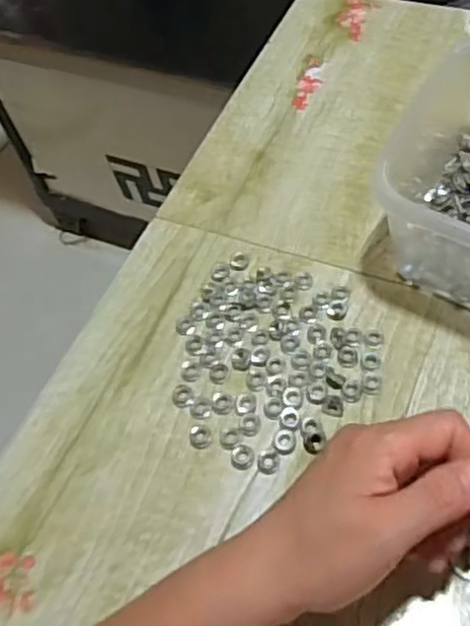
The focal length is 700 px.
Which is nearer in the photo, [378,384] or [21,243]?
[378,384]

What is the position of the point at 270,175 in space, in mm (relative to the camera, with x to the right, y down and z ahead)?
(26, -102, 505)

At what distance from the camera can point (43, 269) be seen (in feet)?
3.73

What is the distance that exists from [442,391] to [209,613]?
17.5cm

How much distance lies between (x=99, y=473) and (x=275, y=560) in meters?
0.14

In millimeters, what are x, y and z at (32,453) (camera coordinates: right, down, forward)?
(-111, 73, 422)

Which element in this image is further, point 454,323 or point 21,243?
point 21,243

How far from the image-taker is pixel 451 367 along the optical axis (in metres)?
0.41

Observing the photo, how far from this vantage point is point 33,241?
1.17 metres

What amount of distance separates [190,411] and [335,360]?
0.09 m

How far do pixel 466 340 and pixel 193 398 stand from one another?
163 mm

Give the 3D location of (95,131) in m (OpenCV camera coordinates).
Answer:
(-0.224, -0.295, 1.112)

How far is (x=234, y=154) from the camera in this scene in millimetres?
518

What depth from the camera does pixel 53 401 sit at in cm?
43.6

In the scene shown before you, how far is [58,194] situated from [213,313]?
2.311ft

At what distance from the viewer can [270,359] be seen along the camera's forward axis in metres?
0.43

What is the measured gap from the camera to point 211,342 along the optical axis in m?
0.44

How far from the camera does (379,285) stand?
0.44m

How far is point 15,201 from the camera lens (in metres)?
1.24

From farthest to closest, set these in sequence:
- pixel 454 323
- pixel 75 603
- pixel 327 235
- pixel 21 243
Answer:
pixel 21 243 → pixel 327 235 → pixel 454 323 → pixel 75 603

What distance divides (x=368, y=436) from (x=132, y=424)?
0.16m

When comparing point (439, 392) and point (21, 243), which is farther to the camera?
point (21, 243)

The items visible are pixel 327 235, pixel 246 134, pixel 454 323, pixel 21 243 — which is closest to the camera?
pixel 454 323
